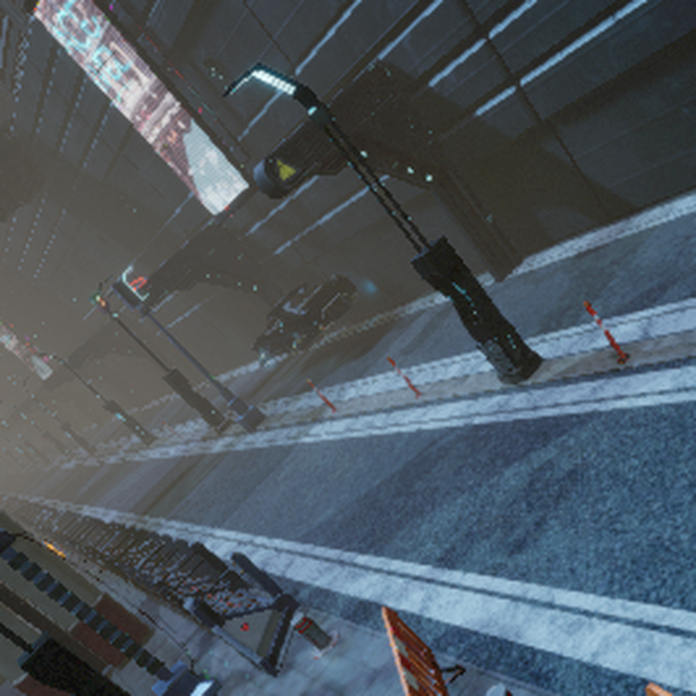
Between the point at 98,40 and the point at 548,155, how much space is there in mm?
15399

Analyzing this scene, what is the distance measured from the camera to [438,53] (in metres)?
17.4

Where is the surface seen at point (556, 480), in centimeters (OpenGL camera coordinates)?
(253, -159, -989)

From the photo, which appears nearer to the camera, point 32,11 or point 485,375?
point 485,375

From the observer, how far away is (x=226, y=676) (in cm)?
1228

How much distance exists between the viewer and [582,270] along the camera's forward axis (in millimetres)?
15849

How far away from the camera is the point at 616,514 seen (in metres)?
8.31

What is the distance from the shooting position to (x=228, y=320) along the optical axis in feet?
120

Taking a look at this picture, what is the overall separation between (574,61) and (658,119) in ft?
5.54

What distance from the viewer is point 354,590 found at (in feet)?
37.7

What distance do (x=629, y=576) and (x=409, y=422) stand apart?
874cm

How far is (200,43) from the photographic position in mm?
23700

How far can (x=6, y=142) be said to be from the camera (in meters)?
37.4

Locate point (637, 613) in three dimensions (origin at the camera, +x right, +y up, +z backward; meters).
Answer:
(2.52, -2.29, -6.76)

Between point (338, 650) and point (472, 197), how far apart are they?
11.5 meters

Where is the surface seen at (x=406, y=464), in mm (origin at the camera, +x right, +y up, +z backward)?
(1006, -1987, -14130)

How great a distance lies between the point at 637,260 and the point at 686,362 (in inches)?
179

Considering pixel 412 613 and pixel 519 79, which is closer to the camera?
pixel 412 613

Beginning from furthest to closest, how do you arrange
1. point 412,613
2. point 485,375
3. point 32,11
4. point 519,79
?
point 32,11 → point 519,79 → point 485,375 → point 412,613

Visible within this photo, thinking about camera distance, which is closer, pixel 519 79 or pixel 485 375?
pixel 485 375

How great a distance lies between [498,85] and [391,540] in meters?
9.12

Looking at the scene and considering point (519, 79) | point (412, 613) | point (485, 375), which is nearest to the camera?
point (412, 613)

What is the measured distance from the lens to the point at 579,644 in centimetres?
698
